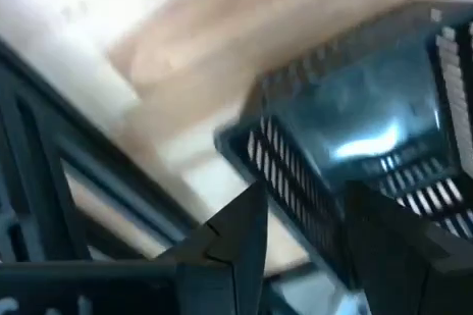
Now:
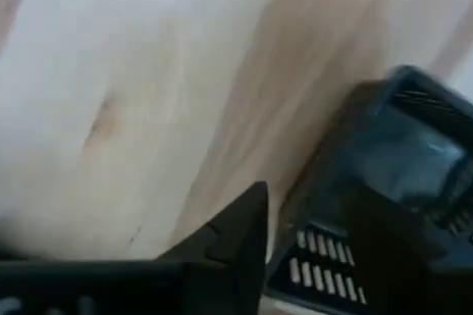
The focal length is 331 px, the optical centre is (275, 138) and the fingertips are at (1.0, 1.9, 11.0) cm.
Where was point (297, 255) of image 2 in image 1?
[257, 132]
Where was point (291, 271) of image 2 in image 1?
[248, 142]
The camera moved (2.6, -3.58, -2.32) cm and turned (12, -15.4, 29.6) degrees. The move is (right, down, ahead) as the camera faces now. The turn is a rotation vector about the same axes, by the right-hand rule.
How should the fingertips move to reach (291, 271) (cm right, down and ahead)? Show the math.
In image 1: (248, 142)
Lens distortion: small
Without the rotation = (248, 142) rotated by (-12, 15.4, -29.6) degrees = (359, 201)
Shift in y = 201 - 271 = -70 px
Pixels from centre = 201 - 138 = 63 px
Depth = (focal length * move down - pixels from centre * move ahead) / shift = (331 * (-3.58) - 63 * (-2.32)) / (-70) = (-1184.98 - (-146.16)) / (-70) = -1038.82 / (-70) = 14.8 cm
Right of the camera = (x - centre x) * depth / focal length = (291 - 275) * 14.8 / 331 = 0.7 cm
Down from the camera = (y - centre y) * depth / focal length = (271 - 138) * 14.8 / 331 = 5.9 cm
From the fingertips = (right, down, depth) - fingertips = (0.7, 5.9, 14.8) - (1.0, 1.9, 11.0) = (-0.3, 4.0, 3.8) cm
Between the fingers? no
